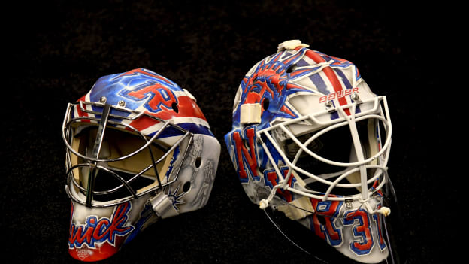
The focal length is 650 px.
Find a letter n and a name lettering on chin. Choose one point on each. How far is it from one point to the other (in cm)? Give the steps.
Letter n: pixel (246, 154), depth ≈ 95.9 cm
Name lettering on chin: pixel (100, 228), depth ≈ 93.4 cm
Offset across the image ≈ 23.3 cm
Depth offset = 95.9 − 93.4 = 2.5 cm
Straight-line distance = √(offset across the image² + depth offset²) = √(23.3² + 2.5²) = 23.4 cm
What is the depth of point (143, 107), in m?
0.913
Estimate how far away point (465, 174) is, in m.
1.082
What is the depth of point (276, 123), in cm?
89.5
